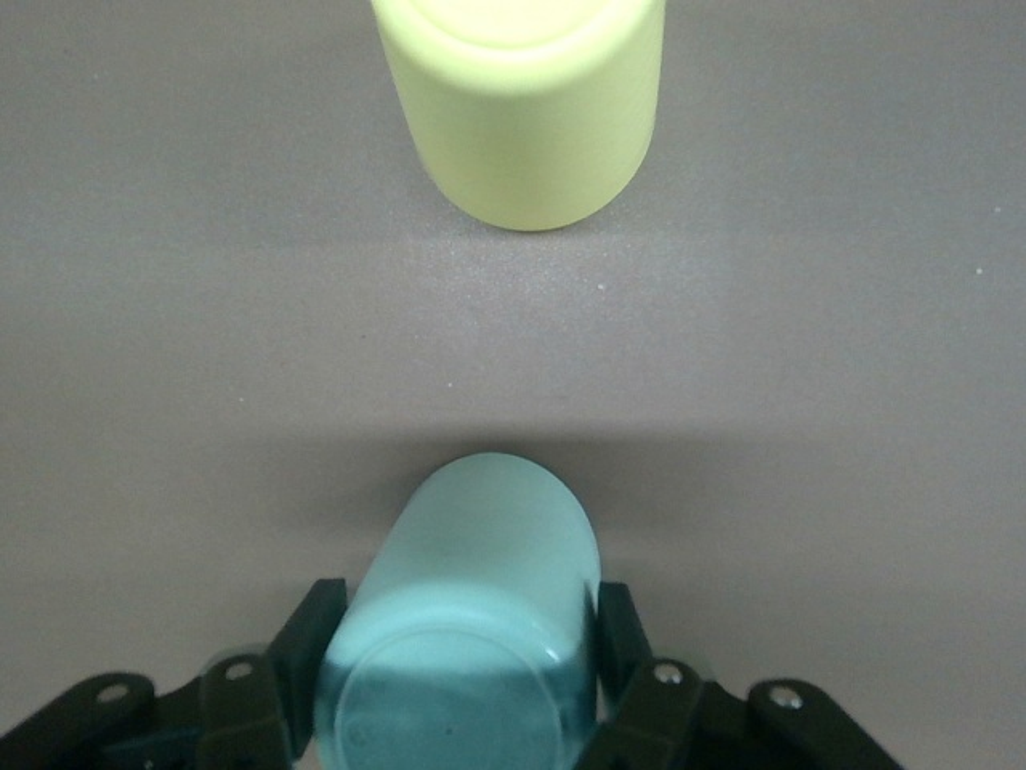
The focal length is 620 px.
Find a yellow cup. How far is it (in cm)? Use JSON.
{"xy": [529, 97], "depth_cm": 11.7}
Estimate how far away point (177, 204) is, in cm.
20.0
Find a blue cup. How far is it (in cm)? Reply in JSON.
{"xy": [457, 666], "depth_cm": 11.9}
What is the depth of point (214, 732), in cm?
9.4
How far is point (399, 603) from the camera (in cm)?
12.3
